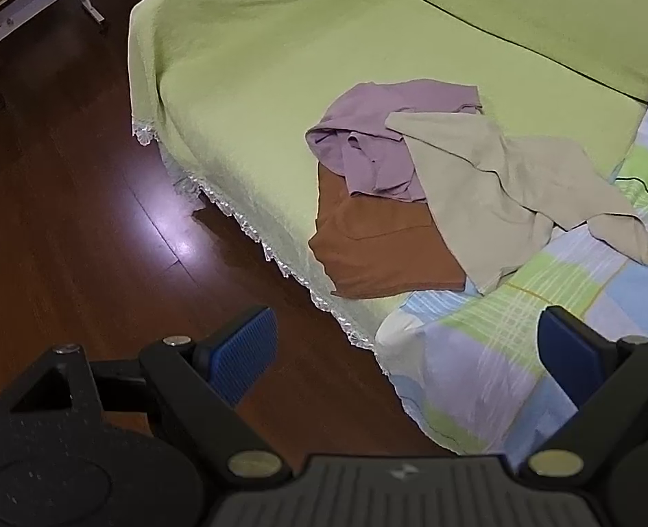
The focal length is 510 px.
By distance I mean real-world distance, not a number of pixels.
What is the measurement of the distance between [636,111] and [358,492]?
0.856 metres

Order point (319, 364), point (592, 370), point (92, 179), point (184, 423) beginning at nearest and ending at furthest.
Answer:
1. point (184, 423)
2. point (592, 370)
3. point (319, 364)
4. point (92, 179)

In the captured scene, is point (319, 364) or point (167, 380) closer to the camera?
point (167, 380)

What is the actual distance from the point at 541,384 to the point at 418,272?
0.221 m

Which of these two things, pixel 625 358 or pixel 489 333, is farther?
pixel 489 333

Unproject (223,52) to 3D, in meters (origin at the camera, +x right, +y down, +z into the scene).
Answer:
(-0.214, -0.412, 0.957)

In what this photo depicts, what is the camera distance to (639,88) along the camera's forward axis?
0.693m

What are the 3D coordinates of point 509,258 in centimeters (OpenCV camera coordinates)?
(22.9, -0.4, 60.9)

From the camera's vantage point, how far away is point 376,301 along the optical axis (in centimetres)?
66.9

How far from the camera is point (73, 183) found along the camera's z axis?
152.6 cm

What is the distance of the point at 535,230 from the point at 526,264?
78 mm

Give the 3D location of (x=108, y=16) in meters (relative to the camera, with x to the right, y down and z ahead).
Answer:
(-1.036, -1.067, 2.006)

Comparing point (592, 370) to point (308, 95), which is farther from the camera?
point (308, 95)

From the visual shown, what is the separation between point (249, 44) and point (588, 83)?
0.648 metres

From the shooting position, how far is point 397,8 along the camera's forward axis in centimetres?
94.3

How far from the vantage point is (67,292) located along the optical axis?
4.315 ft

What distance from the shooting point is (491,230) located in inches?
25.26

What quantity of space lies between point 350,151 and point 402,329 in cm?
27.0

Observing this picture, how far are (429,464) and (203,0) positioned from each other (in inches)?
40.40

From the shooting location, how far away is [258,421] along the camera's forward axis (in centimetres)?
106.5

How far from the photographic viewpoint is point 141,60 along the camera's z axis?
0.996 meters

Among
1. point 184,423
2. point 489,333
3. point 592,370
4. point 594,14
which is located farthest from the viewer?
point 594,14

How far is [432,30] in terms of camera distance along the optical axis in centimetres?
88.9
